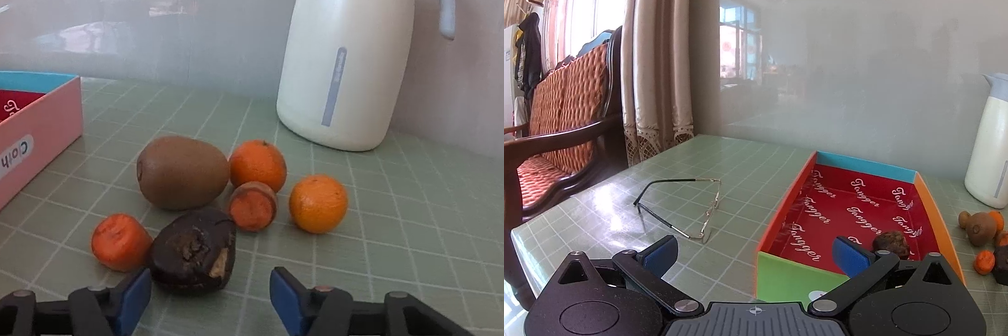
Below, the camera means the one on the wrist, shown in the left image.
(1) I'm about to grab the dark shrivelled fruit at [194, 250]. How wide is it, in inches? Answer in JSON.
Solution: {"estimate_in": 1.7}
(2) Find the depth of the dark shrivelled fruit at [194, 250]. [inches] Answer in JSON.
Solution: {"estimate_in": 6.5}
